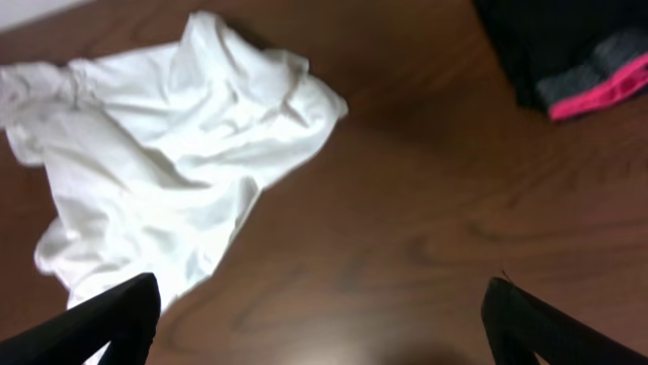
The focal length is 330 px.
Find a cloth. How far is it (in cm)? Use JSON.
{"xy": [163, 128], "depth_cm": 46.2}
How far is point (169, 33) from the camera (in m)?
0.520
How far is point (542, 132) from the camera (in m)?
0.405
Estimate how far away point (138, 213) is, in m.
0.441
